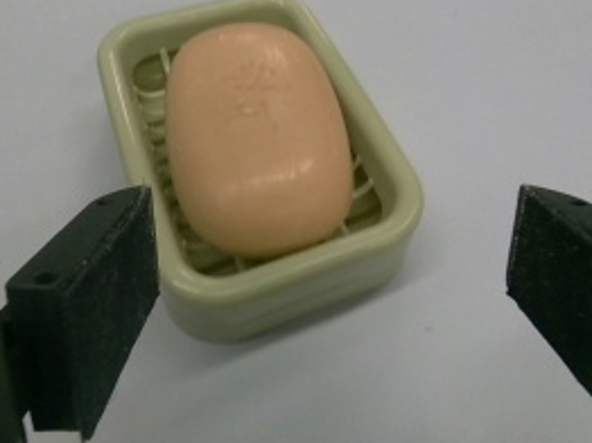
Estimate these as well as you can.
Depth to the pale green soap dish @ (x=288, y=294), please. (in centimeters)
~14.2 cm.
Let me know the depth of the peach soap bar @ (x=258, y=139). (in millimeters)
~142 mm.
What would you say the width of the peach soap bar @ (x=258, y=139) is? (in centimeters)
~5.7 cm.
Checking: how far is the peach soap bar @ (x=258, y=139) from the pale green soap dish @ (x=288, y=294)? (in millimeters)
~46 mm.
